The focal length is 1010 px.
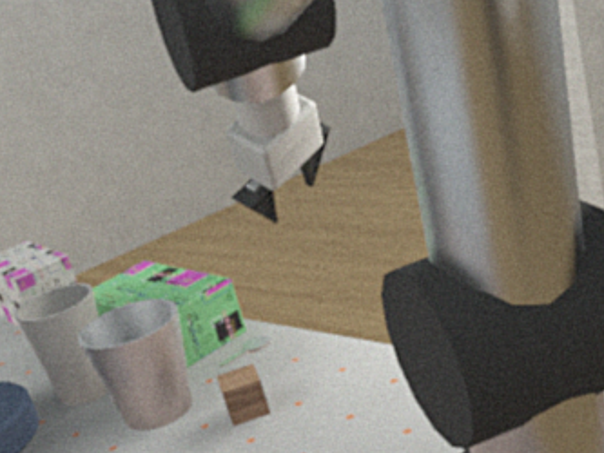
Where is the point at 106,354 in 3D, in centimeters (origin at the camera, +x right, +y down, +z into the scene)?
(-16.6, 10.8, 85.0)

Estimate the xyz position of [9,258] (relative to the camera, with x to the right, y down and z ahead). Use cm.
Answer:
(-35.7, 3.9, 122.4)

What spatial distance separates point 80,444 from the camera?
89.3 centimetres

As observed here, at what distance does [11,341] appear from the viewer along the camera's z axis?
46.22 inches

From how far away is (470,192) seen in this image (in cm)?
51.4

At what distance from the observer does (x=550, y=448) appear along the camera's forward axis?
571 millimetres

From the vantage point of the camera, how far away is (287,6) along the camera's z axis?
2.275 feet

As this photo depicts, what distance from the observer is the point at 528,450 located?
57.3cm

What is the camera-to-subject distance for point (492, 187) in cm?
50.8

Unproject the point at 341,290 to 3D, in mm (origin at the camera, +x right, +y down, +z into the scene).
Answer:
(109, 177, 2785)

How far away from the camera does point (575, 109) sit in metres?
2.049

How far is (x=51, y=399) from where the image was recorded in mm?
997
